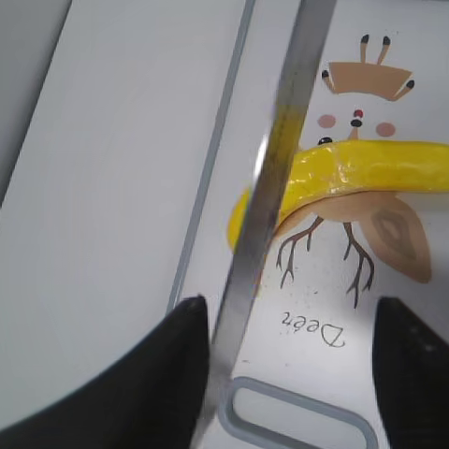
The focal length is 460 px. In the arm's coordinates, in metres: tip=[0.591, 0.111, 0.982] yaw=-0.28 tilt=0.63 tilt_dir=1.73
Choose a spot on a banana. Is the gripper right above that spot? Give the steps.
Banana: pixel (336, 168)
Where the gripper would land: (372, 320)
Error right in the image ≈ -0.017 m
Error up in the image ≈ 0.095 m
Image right, in the arm's axes = (cos(yaw), sin(yaw)) = (cos(-0.28), sin(-0.28)) = (0.961, -0.276)
Image up, in the arm's axes = (-sin(yaw), cos(yaw)) = (0.276, 0.961)
Move = error right × image right + error up × image up = -0.017 × (0.961, -0.276) + 0.095 × (0.276, 0.961) = (0.010, 0.096) m
Goal = tip + move = (0.591, 0.111) + (0.010, 0.096) = (0.601, 0.207) m
Distance to move = √(0.010² + 0.096²) = 0.097 m
Lined up (within 0.02 m)? 0.097 ≥ 0.02, so no
